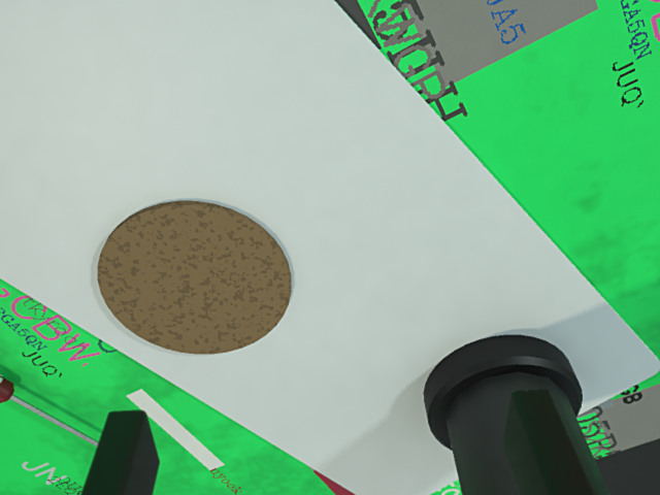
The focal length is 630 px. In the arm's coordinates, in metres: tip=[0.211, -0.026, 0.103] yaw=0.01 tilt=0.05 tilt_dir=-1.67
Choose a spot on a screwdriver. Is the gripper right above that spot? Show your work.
Screwdriver: pixel (8, 395)
Where the gripper would land: (314, 25)
Error right in the image ≈ -0.184 m
Error up in the image ≈ -0.197 m
Image right, in the arm's axes = (cos(yaw), sin(yaw)) = (cos(0.01), sin(0.01)) = (1.000, 0.010)
Image up, in the arm's axes = (-sin(yaw), cos(yaw)) = (-0.010, 1.000)
Move = error right × image right + error up × image up = -0.184 × (1.000, 0.010) + (-0.197) × (-0.010, 1.000) = (-0.182, -0.199) m
Goal = tip + move = (0.211, -0.026) + (-0.182, -0.199) = (0.029, -0.225) m
Length of the move = √((-0.182)² + (-0.199)²) = 0.270 m
Lined up (within 0.02 m)? 0.270 ≥ 0.02, so no
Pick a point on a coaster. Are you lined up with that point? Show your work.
Coaster: pixel (194, 277)
Where the gripper would land: (314, 25)
Error right in the image ≈ -0.067 m
Error up in the image ≈ -0.122 m
Image right, in the arm's axes = (cos(yaw), sin(yaw)) = (cos(0.01), sin(0.01)) = (1.000, 0.010)
Image up, in the arm's axes = (-sin(yaw), cos(yaw)) = (-0.010, 1.000)
Move = error right × image right + error up × image up = -0.067 × (1.000, 0.010) + (-0.122) × (-0.010, 1.000) = (-0.066, -0.123) m
Goal = tip + move = (0.211, -0.026) + (-0.066, -0.123) = (0.145, -0.149) m
Length of the move = √((-0.066)² + (-0.123)²) = 0.140 m
Lined up (within 0.02 m)? 0.140 ≥ 0.02, so no
